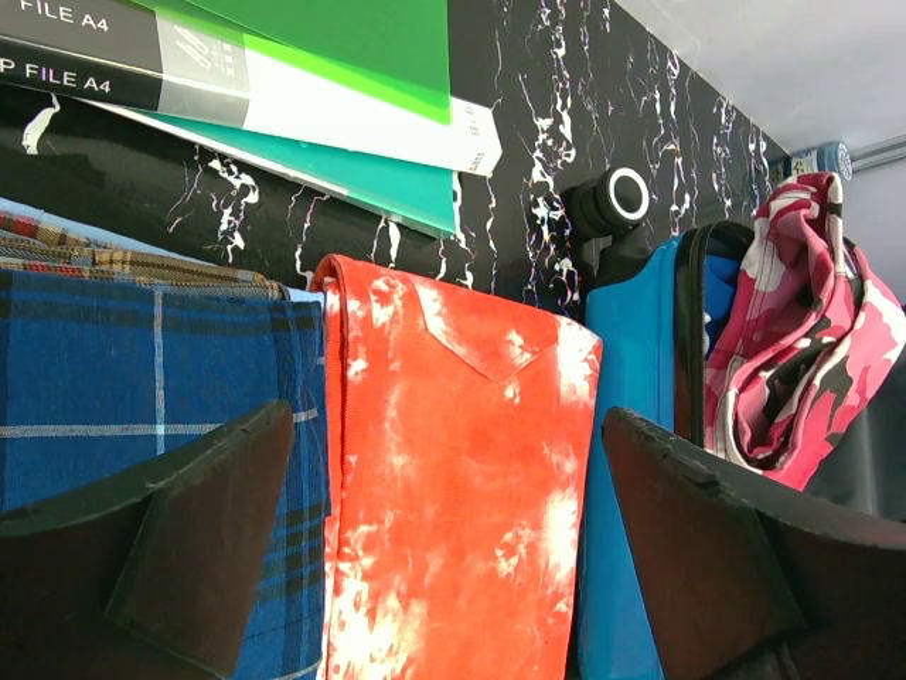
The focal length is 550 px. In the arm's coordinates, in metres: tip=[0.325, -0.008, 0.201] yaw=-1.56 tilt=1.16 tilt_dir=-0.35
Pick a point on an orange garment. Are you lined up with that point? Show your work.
Orange garment: pixel (460, 390)
Spot straight below the gripper: (250, 423)
Gap right in the image ≈ 0.136 m
Gap up in the image ≈ 0.026 m
Image right, in the arm's axes = (cos(yaw), sin(yaw)) = (cos(-1.56), sin(-1.56)) = (0.011, -1.000)
Image up, in the arm's axes = (-sin(yaw), cos(yaw)) = (1.000, 0.011)
Move = gap right * image right + gap up * image up = 0.136 * (0.011, -1.000) + 0.026 * (1.000, 0.011) = (0.027, -0.136) m
Target = tip + move = (0.325, -0.008) + (0.027, -0.136) = (0.352, -0.144) m
Length of the move = sqrt(0.027^2 + (-0.136)^2) = 0.139 m
Lined up (within 0.02 m)? 0.139 >= 0.02, so no
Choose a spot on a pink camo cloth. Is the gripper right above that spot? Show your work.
Pink camo cloth: pixel (813, 339)
Spot straight below the gripper: (250, 423)
Gap right in the image ≈ 0.363 m
Gap up in the image ≈ 0.069 m
Image right, in the arm's axes = (cos(yaw), sin(yaw)) = (cos(-1.56), sin(-1.56)) = (0.011, -1.000)
Image up, in the arm's axes = (-sin(yaw), cos(yaw)) = (1.000, 0.011)
Move = gap right * image right + gap up * image up = 0.363 * (0.011, -1.000) + 0.069 * (1.000, 0.011) = (0.073, -0.362) m
Target = tip + move = (0.325, -0.008) + (0.073, -0.362) = (0.398, -0.370) m
Length of the move = sqrt(0.073^2 + (-0.362)^2) = 0.369 m
Lined up (within 0.02 m)? 0.369 >= 0.02, so no
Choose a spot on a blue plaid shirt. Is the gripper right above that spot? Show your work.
Blue plaid shirt: pixel (121, 371)
Spot straight below the gripper: (250, 423)
Gap right in the image ≈ -0.063 m
Gap up in the image ≈ 0.016 m
Image right, in the arm's axes = (cos(yaw), sin(yaw)) = (cos(-1.56), sin(-1.56)) = (0.011, -1.000)
Image up, in the arm's axes = (-sin(yaw), cos(yaw)) = (1.000, 0.011)
Move = gap right * image right + gap up * image up = -0.063 * (0.011, -1.000) + 0.016 * (1.000, 0.011) = (0.015, 0.063) m
Target = tip + move = (0.325, -0.008) + (0.015, 0.063) = (0.340, 0.055) m
Length of the move = sqrt(0.015^2 + 0.063^2) = 0.065 m
Lined up (within 0.02 m)? 0.065 >= 0.02, so no
